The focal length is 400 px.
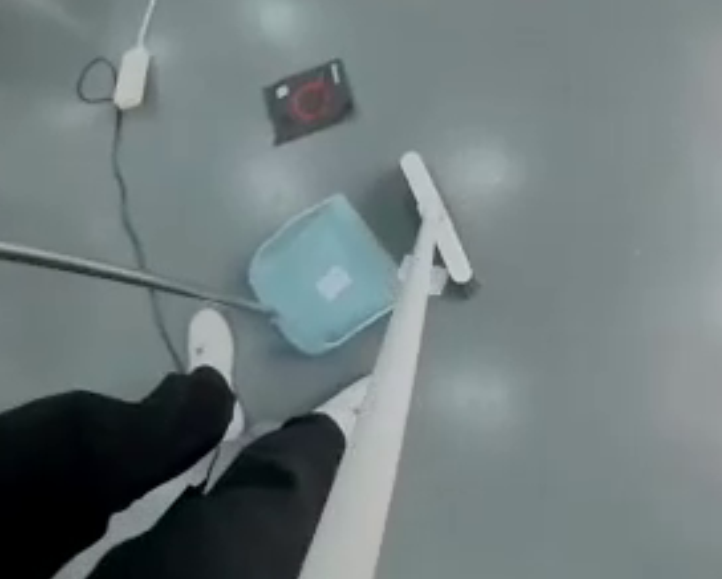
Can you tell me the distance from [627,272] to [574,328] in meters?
0.146

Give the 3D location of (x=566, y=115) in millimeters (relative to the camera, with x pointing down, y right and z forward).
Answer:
(-344, 388, 762)

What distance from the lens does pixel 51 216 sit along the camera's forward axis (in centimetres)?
100.5

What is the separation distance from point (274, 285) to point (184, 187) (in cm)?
33.4

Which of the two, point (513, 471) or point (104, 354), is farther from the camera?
point (104, 354)

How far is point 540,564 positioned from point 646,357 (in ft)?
1.529

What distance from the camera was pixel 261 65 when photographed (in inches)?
35.11

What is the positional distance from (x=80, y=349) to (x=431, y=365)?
3.100 ft

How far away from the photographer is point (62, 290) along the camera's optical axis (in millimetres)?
994

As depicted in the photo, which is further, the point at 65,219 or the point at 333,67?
the point at 65,219

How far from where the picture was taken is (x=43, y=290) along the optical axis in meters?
1.013

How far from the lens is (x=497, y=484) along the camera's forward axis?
0.721 m

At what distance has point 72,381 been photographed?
97.1 centimetres

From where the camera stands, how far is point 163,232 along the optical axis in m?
0.912

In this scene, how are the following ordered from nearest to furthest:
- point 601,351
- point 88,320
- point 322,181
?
1. point 601,351
2. point 322,181
3. point 88,320

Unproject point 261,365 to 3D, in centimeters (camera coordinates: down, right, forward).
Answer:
(15.7, -21.4, 83.9)

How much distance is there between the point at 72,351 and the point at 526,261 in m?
1.165

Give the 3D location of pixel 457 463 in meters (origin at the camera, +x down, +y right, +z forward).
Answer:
(0.332, 0.201, 0.740)

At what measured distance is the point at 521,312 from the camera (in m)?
0.747

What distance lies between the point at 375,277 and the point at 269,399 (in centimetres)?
34.2

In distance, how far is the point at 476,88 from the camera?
0.798 meters

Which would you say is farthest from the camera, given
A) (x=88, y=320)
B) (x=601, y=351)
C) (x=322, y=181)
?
(x=88, y=320)

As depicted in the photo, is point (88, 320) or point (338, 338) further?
point (88, 320)
